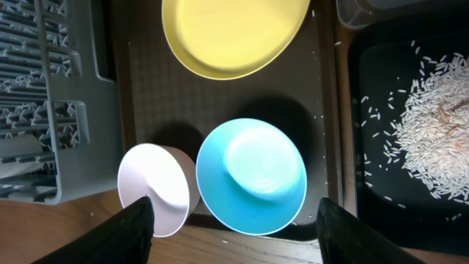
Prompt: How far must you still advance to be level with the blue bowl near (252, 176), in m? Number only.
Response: 0.161

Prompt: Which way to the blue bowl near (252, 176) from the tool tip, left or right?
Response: right

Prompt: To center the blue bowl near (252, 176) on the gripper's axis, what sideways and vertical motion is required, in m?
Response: right 0.023, down 0.094

